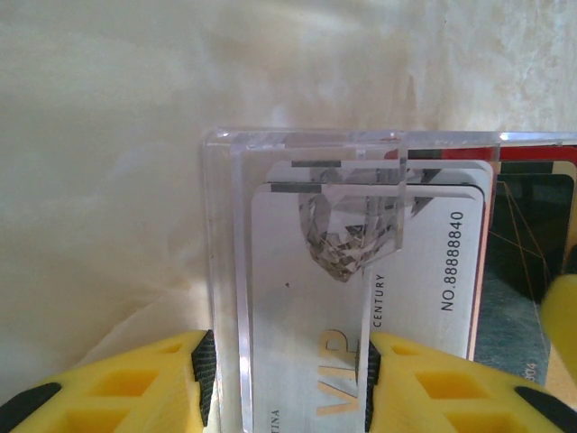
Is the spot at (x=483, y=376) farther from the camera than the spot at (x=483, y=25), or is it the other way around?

I'd go with the spot at (x=483, y=25).

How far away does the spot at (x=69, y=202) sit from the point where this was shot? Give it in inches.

Around 2.8 inches.

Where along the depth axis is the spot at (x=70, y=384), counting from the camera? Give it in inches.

Approximately 2.5 inches.

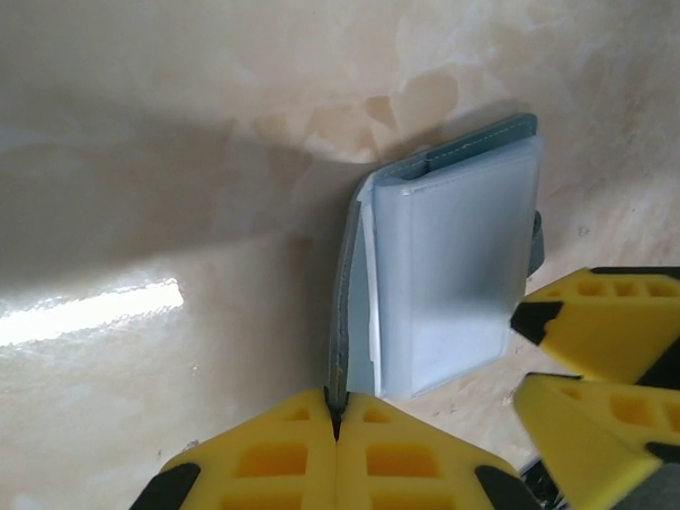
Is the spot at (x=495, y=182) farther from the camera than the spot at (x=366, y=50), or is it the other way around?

I'd go with the spot at (x=495, y=182).

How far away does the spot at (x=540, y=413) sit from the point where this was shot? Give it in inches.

Around 5.4 inches.

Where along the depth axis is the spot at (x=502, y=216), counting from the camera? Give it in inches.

Approximately 6.3 inches.

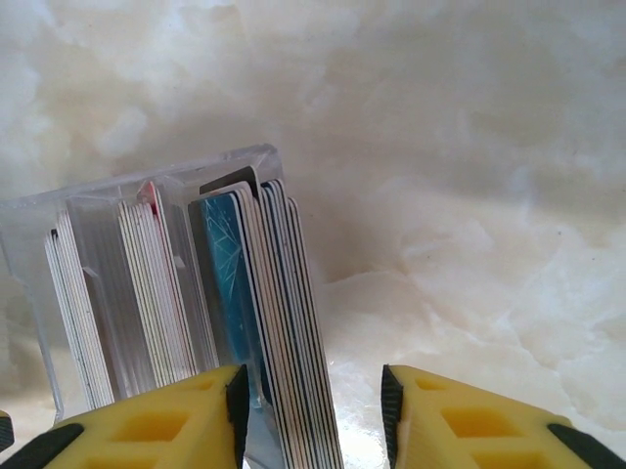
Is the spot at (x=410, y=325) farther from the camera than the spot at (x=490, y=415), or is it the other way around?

I'd go with the spot at (x=410, y=325).

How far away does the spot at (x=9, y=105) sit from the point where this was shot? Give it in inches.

Around 6.5 inches.

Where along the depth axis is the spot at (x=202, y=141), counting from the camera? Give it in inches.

Approximately 6.1 inches.

